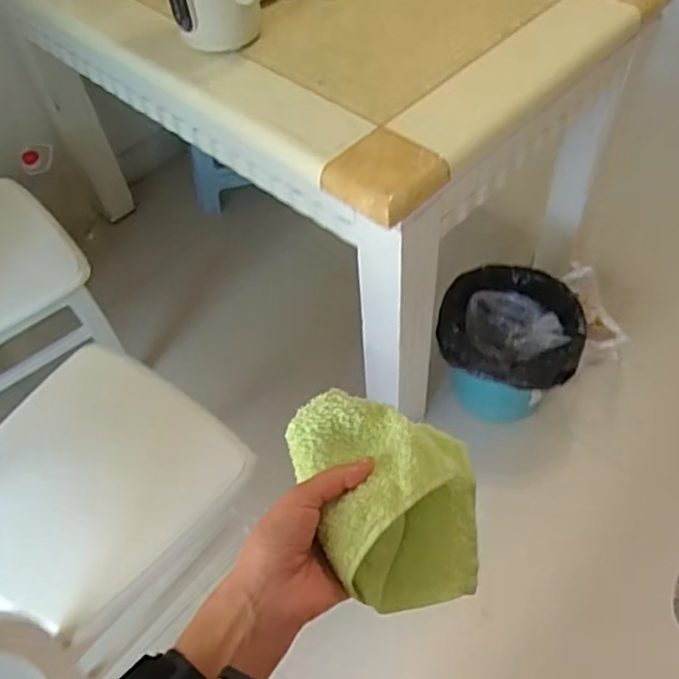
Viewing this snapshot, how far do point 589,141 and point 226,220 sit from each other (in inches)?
38.98

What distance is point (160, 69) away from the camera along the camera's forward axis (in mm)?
1106

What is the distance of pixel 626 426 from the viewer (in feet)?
4.72

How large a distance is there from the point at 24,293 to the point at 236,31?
63.4 cm

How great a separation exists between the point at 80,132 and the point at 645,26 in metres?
1.32

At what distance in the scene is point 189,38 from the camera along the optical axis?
3.542ft

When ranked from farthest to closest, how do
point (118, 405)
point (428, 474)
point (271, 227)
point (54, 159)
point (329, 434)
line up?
1. point (271, 227)
2. point (54, 159)
3. point (118, 405)
4. point (329, 434)
5. point (428, 474)

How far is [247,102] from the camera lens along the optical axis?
105.0 cm

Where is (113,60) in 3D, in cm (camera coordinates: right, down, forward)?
(-41.7, -51.6, 118.9)

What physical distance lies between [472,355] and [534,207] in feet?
2.32

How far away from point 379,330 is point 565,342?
0.38 metres

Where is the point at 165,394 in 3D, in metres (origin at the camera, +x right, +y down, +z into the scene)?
(-0.313, 0.099, 1.155)

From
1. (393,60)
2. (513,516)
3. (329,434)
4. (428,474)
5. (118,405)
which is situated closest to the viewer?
(428,474)

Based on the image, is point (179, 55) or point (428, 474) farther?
point (179, 55)

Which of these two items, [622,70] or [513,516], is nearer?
[622,70]

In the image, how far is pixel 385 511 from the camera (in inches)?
16.03

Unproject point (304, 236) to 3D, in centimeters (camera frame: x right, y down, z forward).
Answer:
(-10.1, -30.0, 187.8)

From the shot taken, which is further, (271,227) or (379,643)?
(271,227)

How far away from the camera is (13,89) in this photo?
85.57 inches

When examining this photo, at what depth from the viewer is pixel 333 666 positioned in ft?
3.68

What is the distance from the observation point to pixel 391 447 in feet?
1.48

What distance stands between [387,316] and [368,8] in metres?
0.55

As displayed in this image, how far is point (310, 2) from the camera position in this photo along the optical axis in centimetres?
116.3
